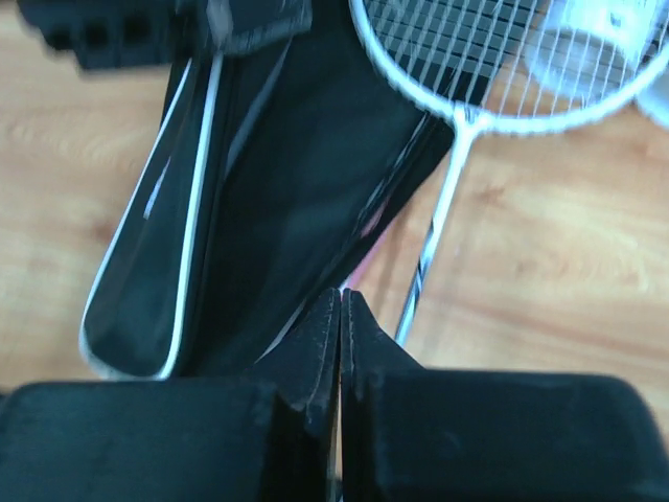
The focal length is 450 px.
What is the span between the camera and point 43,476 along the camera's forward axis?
1.18 inches

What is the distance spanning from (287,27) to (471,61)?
0.152 m

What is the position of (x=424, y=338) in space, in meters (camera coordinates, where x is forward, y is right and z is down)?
(0.296, 0.060, 0.058)

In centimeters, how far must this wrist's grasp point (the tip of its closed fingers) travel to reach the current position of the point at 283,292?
12.4

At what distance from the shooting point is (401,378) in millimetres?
34

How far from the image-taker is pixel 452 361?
29.4cm

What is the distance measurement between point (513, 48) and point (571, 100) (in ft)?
0.178

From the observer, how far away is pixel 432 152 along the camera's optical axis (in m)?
0.280

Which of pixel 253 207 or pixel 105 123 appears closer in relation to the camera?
pixel 253 207

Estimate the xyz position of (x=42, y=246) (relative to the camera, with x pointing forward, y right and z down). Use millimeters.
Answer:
(303, -197, -3)

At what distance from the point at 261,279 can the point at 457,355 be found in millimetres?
137

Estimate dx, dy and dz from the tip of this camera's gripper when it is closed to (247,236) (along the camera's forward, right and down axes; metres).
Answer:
(0.125, -0.049, -0.026)

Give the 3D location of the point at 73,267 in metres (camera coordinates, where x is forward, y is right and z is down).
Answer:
(0.302, -0.175, 0.011)

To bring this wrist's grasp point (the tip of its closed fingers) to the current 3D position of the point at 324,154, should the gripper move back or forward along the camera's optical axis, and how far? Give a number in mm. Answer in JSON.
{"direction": "forward", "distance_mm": 129}

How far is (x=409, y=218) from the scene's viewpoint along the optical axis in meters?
0.302

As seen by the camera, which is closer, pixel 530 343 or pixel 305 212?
pixel 305 212

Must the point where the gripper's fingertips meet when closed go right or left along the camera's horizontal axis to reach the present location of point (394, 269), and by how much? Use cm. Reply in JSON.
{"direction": "right", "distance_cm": 4.4}

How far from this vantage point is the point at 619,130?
306mm

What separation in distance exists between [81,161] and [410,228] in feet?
0.754

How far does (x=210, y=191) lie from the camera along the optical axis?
17.7cm

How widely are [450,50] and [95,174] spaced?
0.251 metres

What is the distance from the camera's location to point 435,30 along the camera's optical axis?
0.948ft

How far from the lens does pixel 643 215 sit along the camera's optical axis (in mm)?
301

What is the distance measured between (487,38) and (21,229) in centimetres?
33.7

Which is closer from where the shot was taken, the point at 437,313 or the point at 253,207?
the point at 253,207
